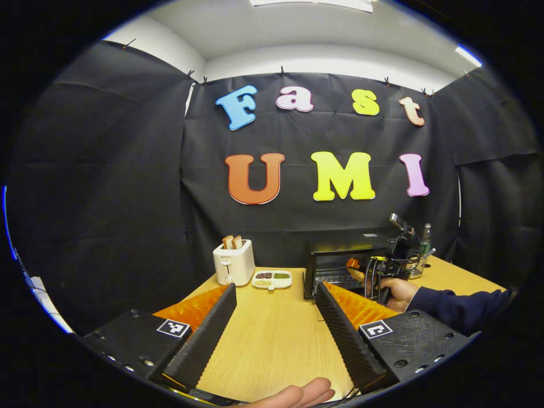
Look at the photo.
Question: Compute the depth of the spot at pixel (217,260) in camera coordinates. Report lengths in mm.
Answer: Approximately 575 millimeters

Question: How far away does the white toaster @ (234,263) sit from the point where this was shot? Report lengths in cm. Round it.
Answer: Approximately 57 centimeters

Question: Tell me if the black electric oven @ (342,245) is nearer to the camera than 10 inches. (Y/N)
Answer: N

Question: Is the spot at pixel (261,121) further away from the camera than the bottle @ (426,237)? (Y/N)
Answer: Y

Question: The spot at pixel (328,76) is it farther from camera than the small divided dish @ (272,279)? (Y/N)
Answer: Y

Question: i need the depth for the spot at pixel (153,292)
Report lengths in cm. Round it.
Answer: Approximately 62 centimeters

